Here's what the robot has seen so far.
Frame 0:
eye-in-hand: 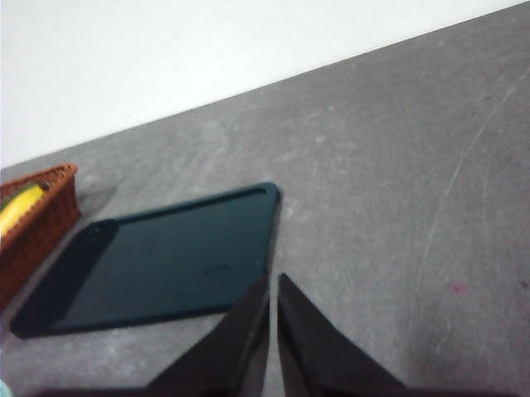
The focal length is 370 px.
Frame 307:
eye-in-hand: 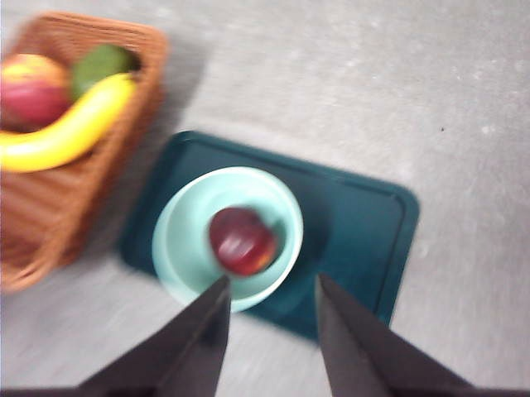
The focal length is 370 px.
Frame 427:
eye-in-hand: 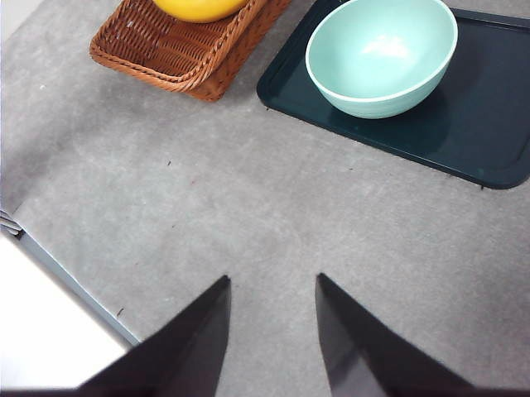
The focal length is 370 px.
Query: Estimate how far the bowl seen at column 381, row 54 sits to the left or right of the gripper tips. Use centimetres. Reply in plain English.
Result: Estimate: 10.5 centimeters right.
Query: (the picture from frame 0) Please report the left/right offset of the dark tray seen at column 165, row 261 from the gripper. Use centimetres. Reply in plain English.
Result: It's 10.4 centimeters left.
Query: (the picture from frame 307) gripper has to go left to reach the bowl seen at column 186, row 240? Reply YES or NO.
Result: YES
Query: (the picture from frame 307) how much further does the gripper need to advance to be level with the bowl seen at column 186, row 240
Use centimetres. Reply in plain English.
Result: The bowl seen at column 186, row 240 is 19.3 centimeters ahead.
